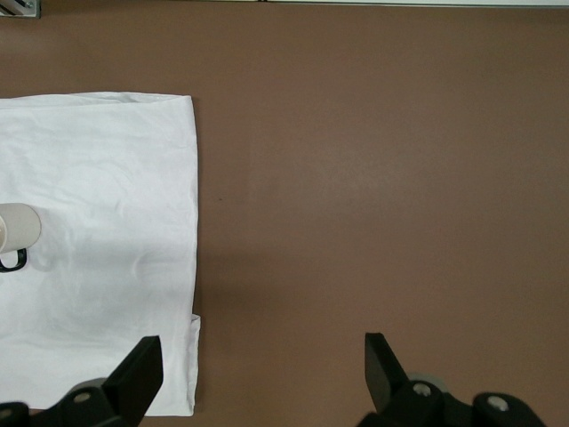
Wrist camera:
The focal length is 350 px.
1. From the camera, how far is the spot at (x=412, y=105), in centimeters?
about 62.9 centimeters
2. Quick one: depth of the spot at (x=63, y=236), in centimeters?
about 64.3 centimeters
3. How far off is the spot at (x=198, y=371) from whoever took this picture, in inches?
about 25.6 inches
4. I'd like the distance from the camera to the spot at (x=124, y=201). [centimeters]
about 64.1 centimeters
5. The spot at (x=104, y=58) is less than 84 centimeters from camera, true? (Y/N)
Y
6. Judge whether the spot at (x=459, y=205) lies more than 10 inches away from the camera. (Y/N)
Y
